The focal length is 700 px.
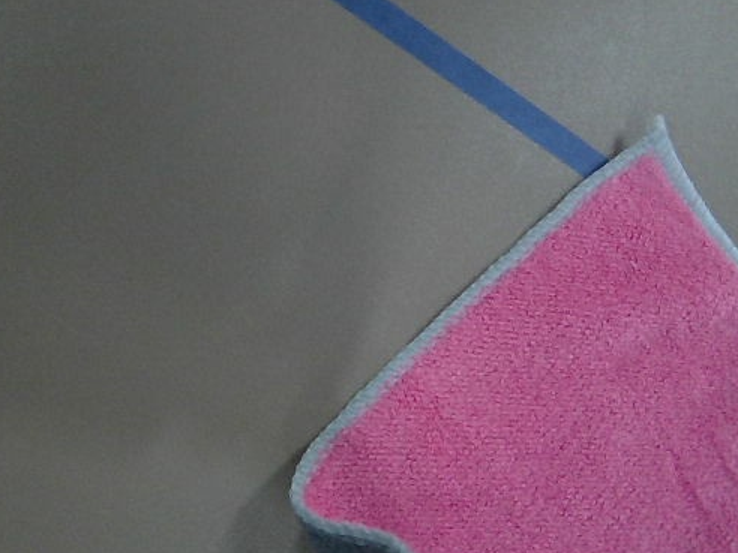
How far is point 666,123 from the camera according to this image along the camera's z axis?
0.238 m

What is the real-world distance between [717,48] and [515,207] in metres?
0.098

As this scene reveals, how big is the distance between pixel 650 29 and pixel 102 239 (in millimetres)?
189

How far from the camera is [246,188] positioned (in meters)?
0.198

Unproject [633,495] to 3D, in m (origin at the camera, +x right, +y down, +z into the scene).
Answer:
(0.087, 0.072, 0.228)

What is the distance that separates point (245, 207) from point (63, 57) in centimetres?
6.1

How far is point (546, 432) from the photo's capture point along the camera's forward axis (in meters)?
0.220

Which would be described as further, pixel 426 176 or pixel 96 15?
pixel 426 176

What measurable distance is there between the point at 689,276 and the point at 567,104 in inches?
2.81

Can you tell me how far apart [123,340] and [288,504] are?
0.066 m

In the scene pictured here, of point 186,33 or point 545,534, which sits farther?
point 545,534

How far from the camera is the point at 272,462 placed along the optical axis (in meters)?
0.198

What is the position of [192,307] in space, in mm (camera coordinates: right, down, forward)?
(-49, 9, 193)

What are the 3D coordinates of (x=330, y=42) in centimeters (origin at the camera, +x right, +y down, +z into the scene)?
(-1.1, -6.9, 20.5)

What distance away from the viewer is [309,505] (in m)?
0.198

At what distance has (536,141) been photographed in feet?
0.734

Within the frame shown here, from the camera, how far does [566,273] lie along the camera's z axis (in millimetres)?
224

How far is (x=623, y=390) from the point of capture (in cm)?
23.0

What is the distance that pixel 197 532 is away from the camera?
192mm

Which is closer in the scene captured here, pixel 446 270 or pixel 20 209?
pixel 20 209

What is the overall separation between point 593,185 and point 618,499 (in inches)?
4.06
